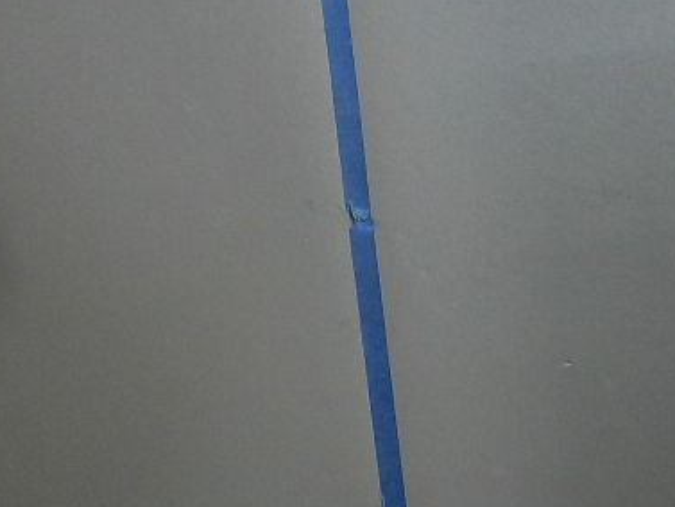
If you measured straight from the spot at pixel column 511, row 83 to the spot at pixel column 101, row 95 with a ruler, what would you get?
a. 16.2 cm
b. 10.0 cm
a
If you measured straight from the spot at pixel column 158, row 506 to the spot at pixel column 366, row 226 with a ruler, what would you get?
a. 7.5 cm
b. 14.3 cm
b
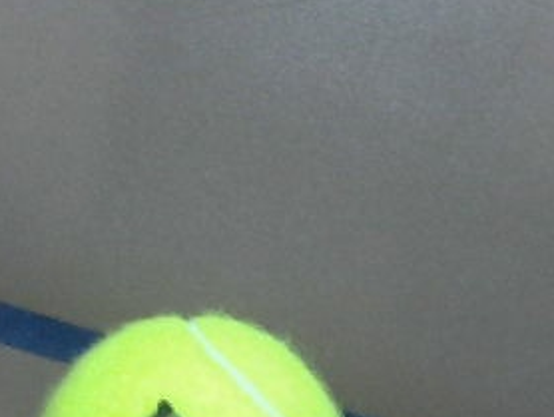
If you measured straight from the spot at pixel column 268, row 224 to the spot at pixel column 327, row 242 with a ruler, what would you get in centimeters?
1.6 cm
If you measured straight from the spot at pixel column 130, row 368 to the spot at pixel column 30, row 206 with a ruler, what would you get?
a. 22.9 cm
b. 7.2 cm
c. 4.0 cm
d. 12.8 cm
b
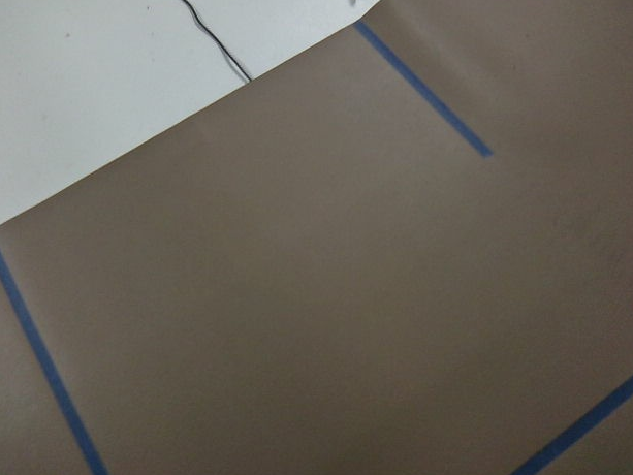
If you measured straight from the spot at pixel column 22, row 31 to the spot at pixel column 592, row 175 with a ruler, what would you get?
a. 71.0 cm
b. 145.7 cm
a
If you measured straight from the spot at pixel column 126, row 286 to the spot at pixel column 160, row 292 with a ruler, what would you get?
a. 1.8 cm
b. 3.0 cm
b
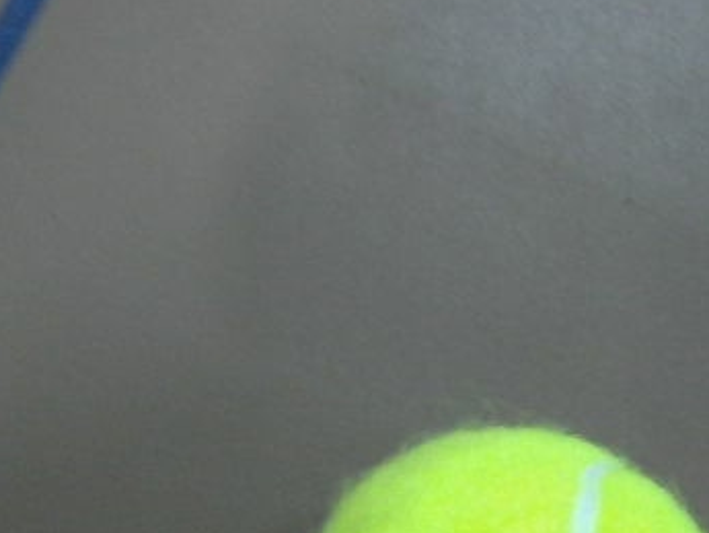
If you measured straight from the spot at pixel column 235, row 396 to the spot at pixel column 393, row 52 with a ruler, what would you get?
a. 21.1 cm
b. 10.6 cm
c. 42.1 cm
b
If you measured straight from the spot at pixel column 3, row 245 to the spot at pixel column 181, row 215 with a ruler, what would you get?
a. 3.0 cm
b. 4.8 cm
b
